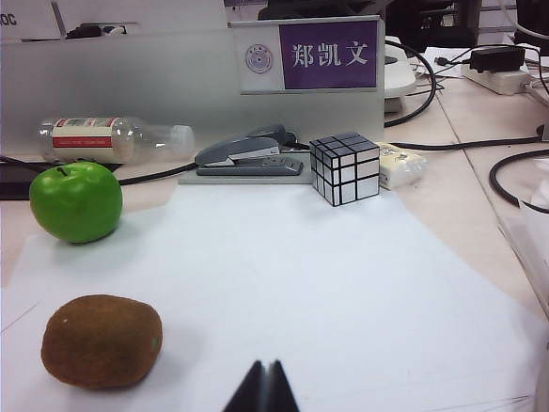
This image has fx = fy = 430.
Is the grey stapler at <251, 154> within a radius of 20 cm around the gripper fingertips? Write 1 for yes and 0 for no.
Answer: 0
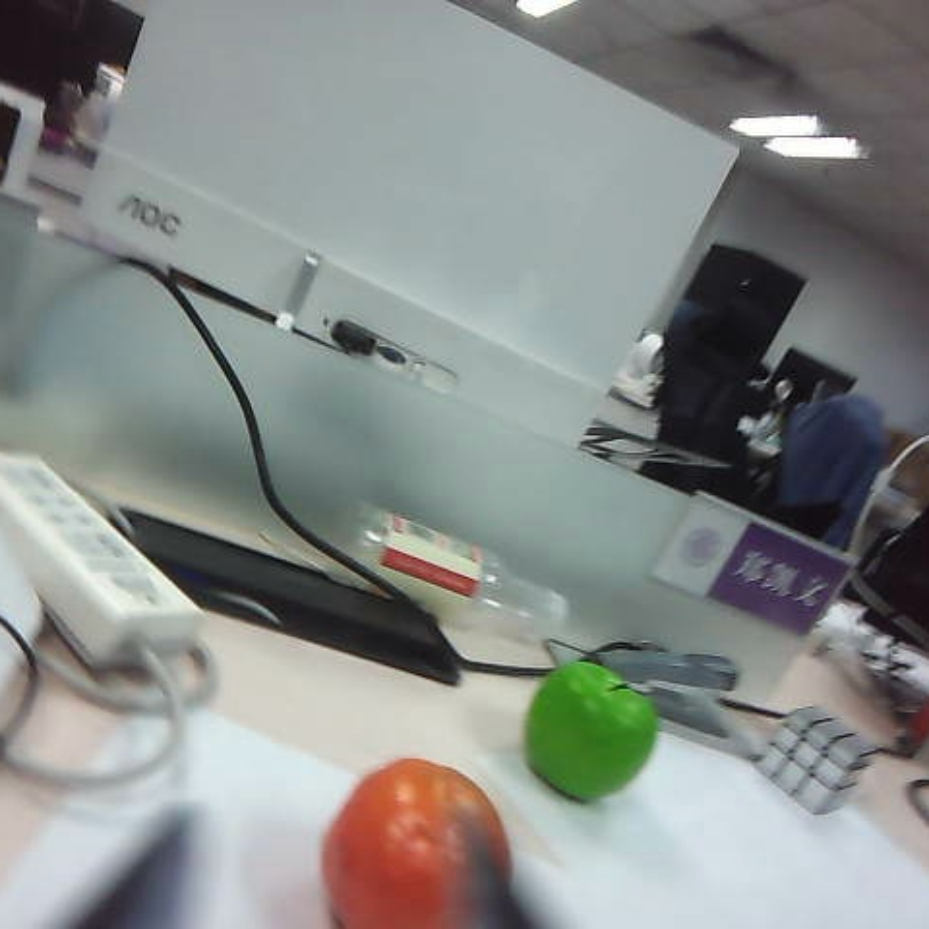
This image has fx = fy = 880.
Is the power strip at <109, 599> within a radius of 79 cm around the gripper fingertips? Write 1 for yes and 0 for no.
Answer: 1
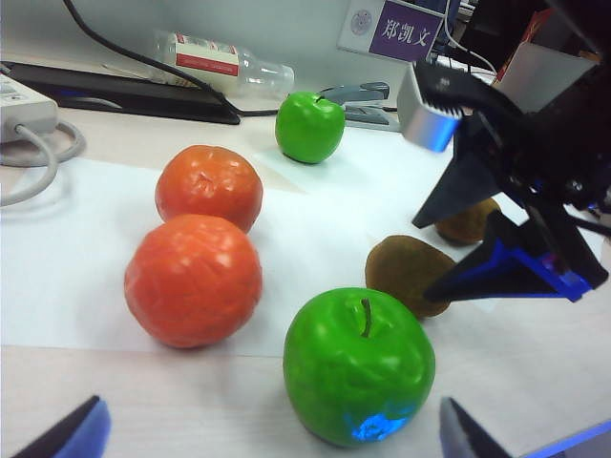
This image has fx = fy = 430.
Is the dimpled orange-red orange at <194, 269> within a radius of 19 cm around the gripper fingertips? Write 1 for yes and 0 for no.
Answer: 1
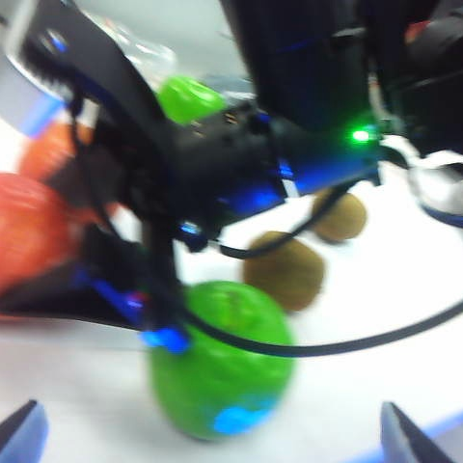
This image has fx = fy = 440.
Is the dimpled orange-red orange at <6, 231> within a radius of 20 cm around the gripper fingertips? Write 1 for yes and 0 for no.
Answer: 1
